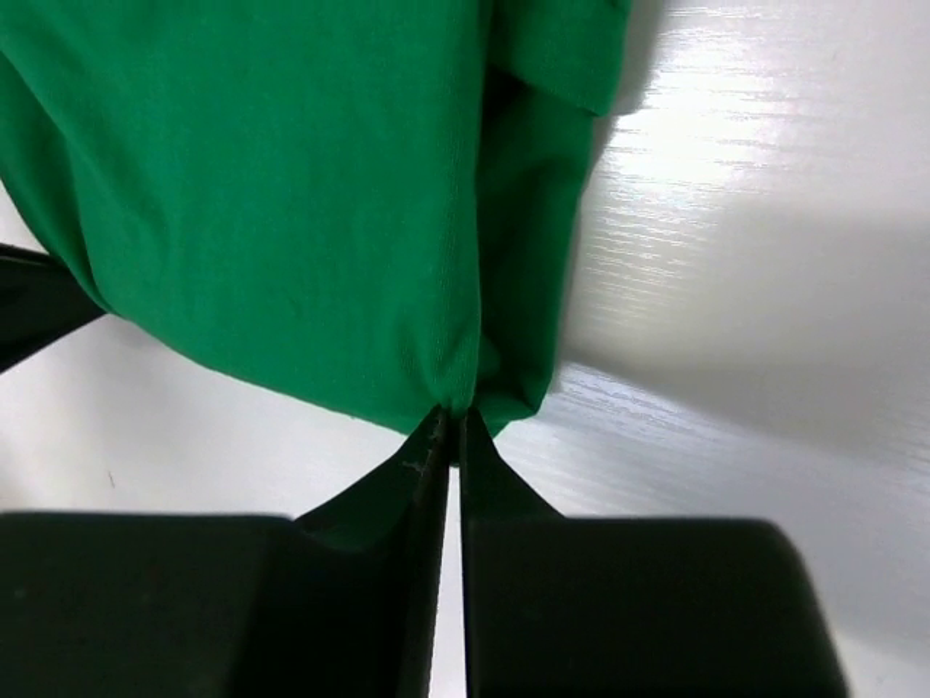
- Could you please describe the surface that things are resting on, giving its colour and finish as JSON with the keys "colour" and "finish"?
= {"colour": "white", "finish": "glossy"}
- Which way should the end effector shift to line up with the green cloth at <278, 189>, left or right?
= left
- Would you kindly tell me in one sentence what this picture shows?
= A black gripper is pinching the edge of a folded green cloth over a shiny white surface, with another dark pointed object touching the cloth at the left.
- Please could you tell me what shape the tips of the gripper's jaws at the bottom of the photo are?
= They taper to narrow points.
